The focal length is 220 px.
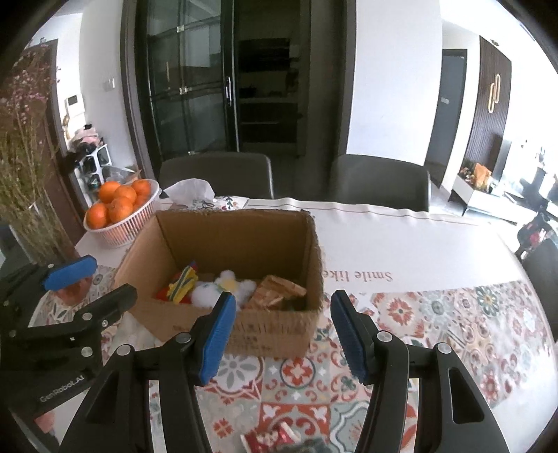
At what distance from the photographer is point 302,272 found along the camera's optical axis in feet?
1.138

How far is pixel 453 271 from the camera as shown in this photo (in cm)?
38.8

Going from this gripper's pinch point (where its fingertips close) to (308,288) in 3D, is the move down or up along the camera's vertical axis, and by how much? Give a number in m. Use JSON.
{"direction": "down", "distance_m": 0.026}

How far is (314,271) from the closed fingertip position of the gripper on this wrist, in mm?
110

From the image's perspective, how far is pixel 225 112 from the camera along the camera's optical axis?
3.965 ft

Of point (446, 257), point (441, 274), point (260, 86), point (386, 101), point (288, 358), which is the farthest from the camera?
point (260, 86)

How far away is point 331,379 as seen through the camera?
251mm

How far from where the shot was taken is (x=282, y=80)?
1230 millimetres

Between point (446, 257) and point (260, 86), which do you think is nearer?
point (446, 257)

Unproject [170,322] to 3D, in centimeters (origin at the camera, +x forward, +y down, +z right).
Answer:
(20.6, 9.2, -12.6)

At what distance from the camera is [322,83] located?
45.29 inches

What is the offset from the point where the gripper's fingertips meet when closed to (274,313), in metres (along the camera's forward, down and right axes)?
(0.041, 0.024, -0.007)

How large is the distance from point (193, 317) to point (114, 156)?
1.892 meters

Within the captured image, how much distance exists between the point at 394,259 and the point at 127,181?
1.773 metres

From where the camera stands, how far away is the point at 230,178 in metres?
0.583

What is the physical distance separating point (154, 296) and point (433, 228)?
0.683 meters

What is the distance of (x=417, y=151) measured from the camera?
117.8 cm

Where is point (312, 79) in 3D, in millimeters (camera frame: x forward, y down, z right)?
(1141, -1083, 204)

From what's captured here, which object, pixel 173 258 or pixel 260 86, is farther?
pixel 260 86

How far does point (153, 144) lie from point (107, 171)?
45.5cm

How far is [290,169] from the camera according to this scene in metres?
1.692

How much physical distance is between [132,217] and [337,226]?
50.1 centimetres

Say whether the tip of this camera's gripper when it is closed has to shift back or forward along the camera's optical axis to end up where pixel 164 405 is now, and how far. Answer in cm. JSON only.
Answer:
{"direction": "back", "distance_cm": 8.7}

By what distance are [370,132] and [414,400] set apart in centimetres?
136.1

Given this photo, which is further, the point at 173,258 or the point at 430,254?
the point at 430,254

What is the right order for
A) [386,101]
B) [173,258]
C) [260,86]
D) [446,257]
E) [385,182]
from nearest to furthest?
[173,258] → [446,257] → [385,182] → [386,101] → [260,86]

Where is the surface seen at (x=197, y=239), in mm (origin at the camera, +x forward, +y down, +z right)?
(313, -1, -131)
